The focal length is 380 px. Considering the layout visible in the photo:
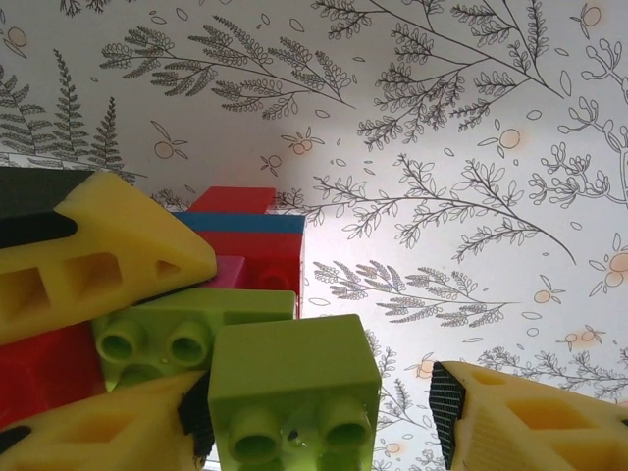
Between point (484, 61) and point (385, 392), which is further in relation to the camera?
point (385, 392)

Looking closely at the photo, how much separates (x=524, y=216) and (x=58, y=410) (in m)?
0.20

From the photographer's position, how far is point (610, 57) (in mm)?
161

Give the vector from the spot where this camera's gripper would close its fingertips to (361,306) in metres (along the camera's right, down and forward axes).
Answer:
(0.023, 0.003, 0.116)

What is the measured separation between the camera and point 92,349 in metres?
0.09

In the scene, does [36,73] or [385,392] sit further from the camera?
[385,392]

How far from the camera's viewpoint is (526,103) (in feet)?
0.55

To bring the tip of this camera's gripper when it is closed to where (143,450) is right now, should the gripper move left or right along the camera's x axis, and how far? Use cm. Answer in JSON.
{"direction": "left", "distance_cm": 2.9}

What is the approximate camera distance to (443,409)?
0.09 meters

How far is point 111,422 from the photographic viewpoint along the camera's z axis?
71 mm

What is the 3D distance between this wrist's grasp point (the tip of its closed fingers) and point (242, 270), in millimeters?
37

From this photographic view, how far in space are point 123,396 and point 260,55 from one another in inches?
5.56

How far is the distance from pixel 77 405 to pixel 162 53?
146 millimetres

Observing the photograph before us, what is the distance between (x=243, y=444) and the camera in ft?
0.24

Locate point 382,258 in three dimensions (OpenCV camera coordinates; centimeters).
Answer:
(3.4, 1.2, 19.8)

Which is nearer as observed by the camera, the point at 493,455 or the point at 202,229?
the point at 493,455

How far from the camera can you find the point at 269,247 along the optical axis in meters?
0.12

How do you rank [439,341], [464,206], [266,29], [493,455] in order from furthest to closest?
1. [439,341]
2. [464,206]
3. [266,29]
4. [493,455]

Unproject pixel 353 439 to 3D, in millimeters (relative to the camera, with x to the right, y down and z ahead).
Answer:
(7, 40, 76)

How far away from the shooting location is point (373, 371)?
0.08m

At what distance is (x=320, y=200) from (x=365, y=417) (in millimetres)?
125

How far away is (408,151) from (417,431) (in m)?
0.18

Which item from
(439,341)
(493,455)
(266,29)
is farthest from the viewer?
(439,341)

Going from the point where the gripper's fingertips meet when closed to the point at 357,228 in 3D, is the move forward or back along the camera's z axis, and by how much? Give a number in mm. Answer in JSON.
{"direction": "forward", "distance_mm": 99}

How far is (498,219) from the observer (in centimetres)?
18.9

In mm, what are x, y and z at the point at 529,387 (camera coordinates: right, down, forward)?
(42, 30, 74)

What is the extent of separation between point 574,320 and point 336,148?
0.16 meters
